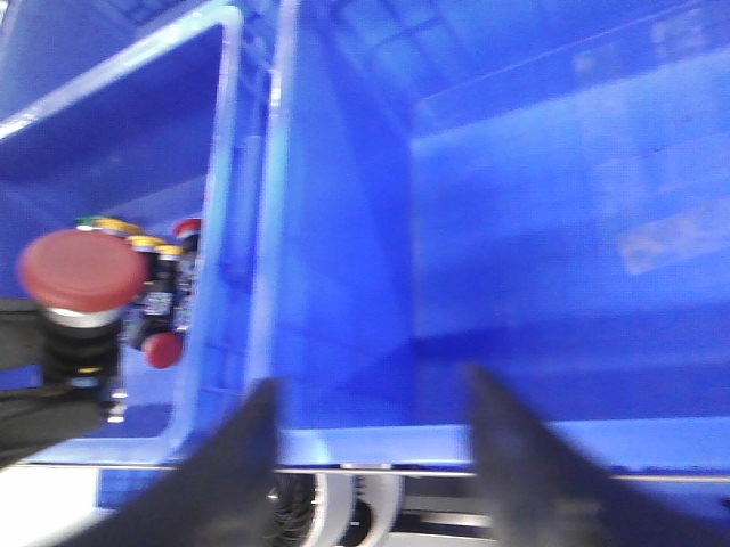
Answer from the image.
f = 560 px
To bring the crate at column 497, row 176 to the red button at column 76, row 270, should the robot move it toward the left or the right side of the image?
left
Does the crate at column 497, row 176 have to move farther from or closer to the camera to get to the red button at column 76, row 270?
closer
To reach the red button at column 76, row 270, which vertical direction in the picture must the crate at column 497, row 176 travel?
down
